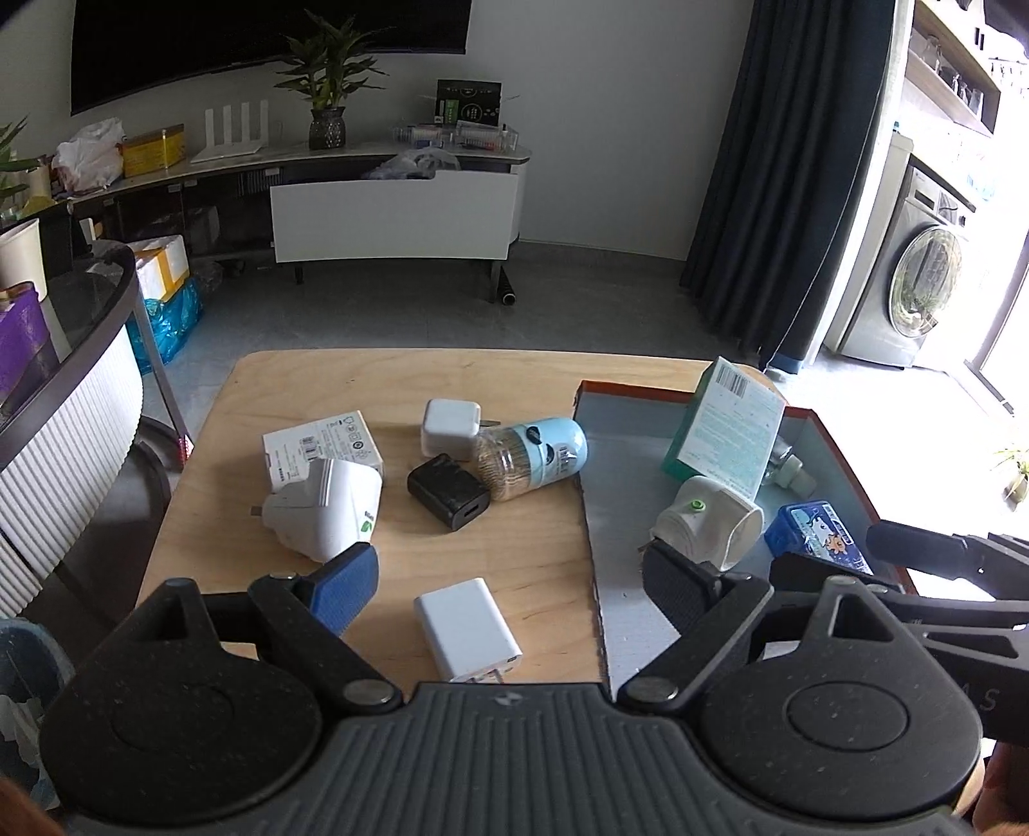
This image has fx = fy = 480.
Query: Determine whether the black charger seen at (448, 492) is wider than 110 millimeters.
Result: no
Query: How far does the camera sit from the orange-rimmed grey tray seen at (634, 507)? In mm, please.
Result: 316 millimeters
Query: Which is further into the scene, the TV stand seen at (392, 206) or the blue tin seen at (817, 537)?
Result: the TV stand
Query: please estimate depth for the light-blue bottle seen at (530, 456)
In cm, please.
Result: 29.1 centimeters
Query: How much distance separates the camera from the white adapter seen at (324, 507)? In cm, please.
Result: 23.1 centimeters
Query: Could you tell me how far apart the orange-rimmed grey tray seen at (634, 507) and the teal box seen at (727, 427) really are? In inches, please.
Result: 3.4 inches
